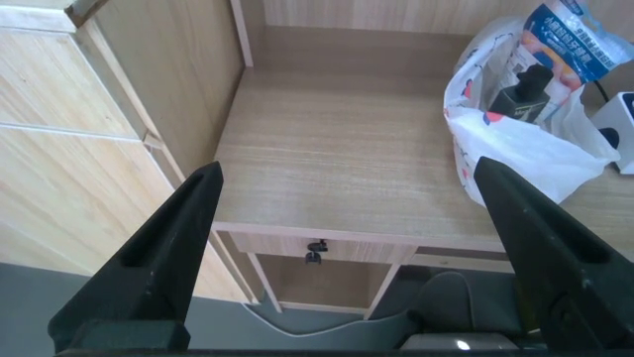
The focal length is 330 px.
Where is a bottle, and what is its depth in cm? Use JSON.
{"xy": [520, 102], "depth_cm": 42.3}
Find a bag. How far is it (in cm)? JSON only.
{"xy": [558, 153], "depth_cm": 36.5}
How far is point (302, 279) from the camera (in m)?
0.968
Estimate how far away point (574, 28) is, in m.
0.426
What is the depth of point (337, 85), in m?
0.578
